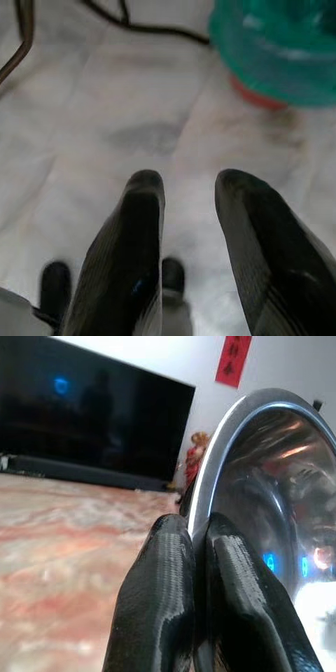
Operator: If you measured straight from the floor near <70, 140> to the surface at <59, 187> with a ruler, what would you get? Give it in centimetres. Leave out the unit.
Robot: 12.8
Operator: If you measured straight from the surface at <326, 252> to the surface at <192, 176> with a ruler, what would you get? Give it in centimetres. Leave out the unit.
Robot: 60.3
Operator: If you measured straight from the surface at <140, 165> to the surface at <109, 184> with a ruler, what would you get? Give it in centimetres. Leave out the unit.
Robot: 8.7
Operator: If you measured straight from the surface at <30, 106> to the surface at <268, 192> with a ruler, what would you get? Give it in centimetres. Leave out the unit.
Robot: 82.8
Operator: What's the distance from my viewpoint to the surface at <326, 252>? Give it in centimetres. Leave out the unit.
Robot: 6.4
Operator: Is the floor near <70, 140> less than 100 cm from the camera? Answer yes or no.
Robot: yes
Operator: Order the surface at <268, 192> and the surface at <192, 176> by distance to the camera: which is closest?
Robot: surface at <268, 192>
